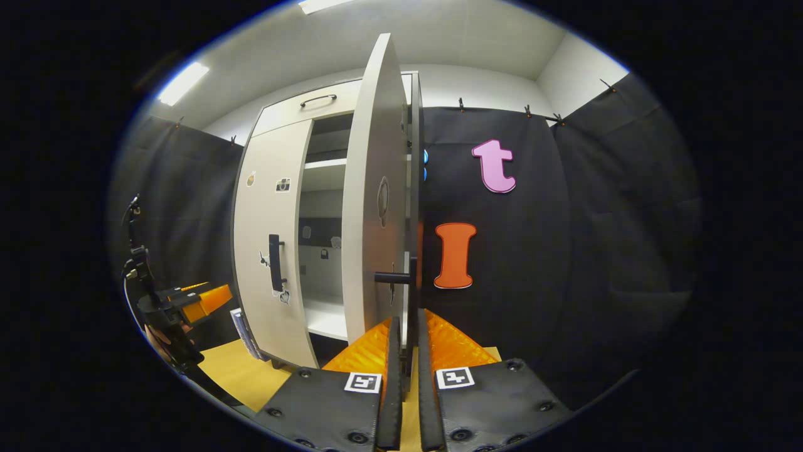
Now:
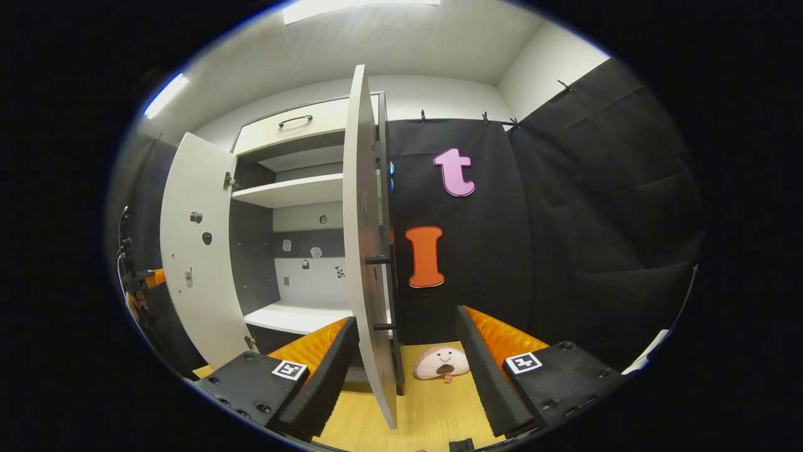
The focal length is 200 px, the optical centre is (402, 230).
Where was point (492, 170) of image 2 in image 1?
[534, 167]
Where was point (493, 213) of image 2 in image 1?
[532, 214]
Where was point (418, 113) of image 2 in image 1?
[455, 101]
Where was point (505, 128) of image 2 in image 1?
[549, 123]
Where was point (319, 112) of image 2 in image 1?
[344, 91]
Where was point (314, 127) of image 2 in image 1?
[337, 107]
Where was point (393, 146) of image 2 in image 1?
[428, 133]
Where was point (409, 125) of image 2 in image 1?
[446, 113]
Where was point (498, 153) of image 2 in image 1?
[541, 149]
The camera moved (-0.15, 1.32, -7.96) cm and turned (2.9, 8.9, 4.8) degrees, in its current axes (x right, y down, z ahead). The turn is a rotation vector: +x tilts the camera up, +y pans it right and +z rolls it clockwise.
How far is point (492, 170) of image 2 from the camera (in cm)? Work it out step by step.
In image 1: (534, 167)
Lens distortion: too large to triangulate
Depth by eye ≈ 97.2 cm
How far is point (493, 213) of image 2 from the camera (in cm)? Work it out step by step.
In image 1: (532, 214)
Lens distortion: too large to triangulate
Depth by eye ≈ 94.9 cm
